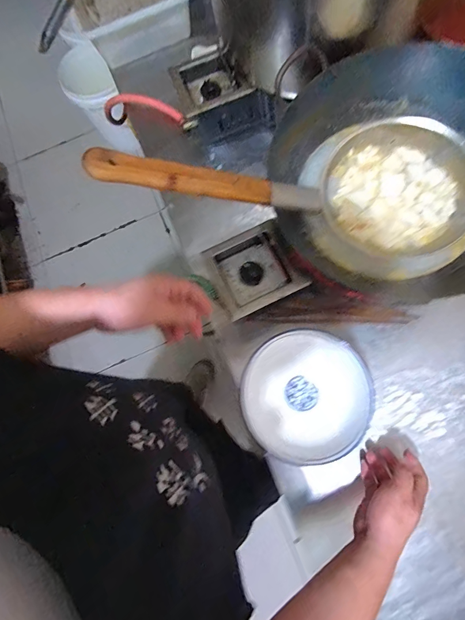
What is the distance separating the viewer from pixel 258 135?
747mm

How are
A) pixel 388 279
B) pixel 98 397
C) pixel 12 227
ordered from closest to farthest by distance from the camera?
pixel 98 397 < pixel 388 279 < pixel 12 227

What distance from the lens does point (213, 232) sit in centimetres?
74.2

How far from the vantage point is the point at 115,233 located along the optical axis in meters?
1.63

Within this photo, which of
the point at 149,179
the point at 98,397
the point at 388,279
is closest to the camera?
the point at 98,397

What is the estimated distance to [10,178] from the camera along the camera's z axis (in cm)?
176.8

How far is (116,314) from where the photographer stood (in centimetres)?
39.0

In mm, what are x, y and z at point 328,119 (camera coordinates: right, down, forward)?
(162, -322, 545)

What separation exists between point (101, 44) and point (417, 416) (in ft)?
3.32

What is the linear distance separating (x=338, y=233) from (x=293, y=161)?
0.14 metres

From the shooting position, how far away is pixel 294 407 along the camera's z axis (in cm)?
60.2

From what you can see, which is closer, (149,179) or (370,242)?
(149,179)

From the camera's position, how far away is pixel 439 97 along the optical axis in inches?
19.92

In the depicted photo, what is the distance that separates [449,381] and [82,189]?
68.34 inches

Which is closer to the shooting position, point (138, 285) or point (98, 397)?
point (98, 397)

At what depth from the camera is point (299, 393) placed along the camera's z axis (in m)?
0.60

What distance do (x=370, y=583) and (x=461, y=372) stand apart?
375 millimetres

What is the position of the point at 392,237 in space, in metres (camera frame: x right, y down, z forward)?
(0.249, -0.114, 0.509)

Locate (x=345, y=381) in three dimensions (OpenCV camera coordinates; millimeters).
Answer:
(197, 122, 589)

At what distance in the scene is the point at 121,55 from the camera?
80.2cm

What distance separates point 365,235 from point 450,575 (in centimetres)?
54.6

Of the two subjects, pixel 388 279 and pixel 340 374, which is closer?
pixel 388 279

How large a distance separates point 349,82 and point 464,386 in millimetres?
552
